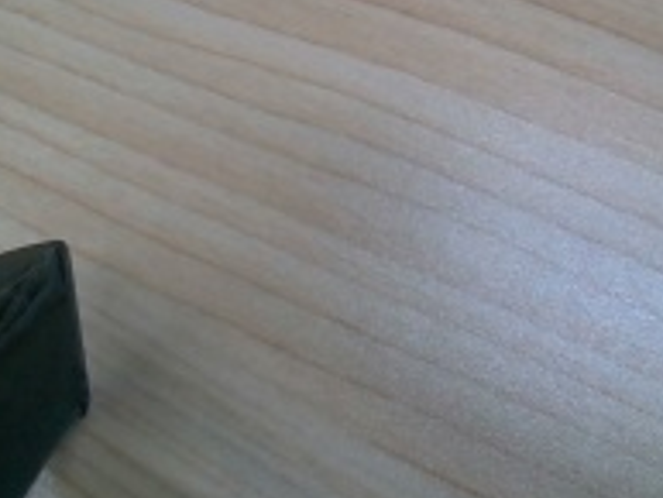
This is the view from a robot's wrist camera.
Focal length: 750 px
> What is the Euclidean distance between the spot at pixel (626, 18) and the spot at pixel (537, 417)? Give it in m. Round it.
approximately 0.07m
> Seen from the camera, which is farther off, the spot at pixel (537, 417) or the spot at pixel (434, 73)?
the spot at pixel (434, 73)
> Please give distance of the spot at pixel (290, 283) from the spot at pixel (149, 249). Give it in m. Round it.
approximately 0.02m
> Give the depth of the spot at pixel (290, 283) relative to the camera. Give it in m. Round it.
approximately 0.11m
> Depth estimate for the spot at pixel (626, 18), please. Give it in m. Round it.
approximately 0.12m
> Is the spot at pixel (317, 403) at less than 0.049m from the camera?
no
